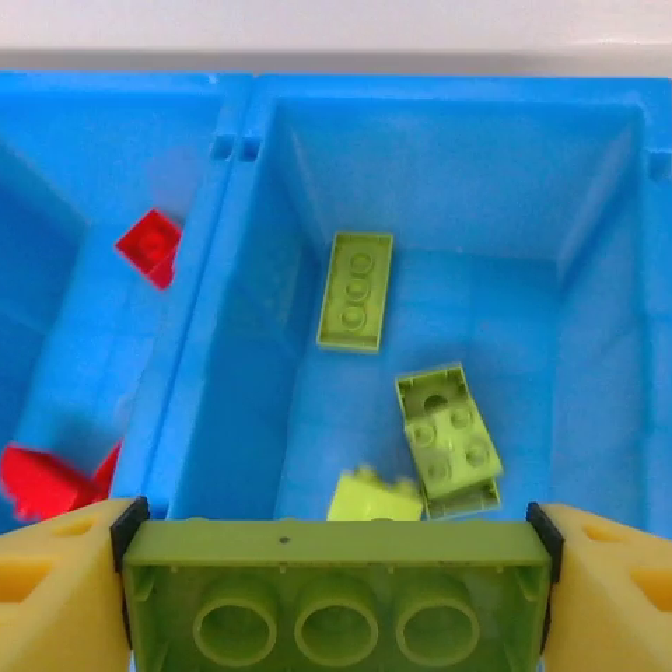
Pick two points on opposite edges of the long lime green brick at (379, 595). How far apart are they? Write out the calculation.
True span ≈ 6.2 cm
Opposite edges: (125, 595), (549, 595)
Apparent span = 549 - 125 = 424 px
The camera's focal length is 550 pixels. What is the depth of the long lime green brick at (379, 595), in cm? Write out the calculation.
Depth = focal length × true span / apparent span = 550 × 6.2 / 424 = 8.0 cm
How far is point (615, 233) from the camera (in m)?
0.20
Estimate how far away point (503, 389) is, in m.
0.27
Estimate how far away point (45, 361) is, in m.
0.31
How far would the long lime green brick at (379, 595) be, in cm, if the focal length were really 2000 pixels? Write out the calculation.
Depth = focal length × true span / apparent span = 2000 × 6.2 / 424 = 29.2 cm
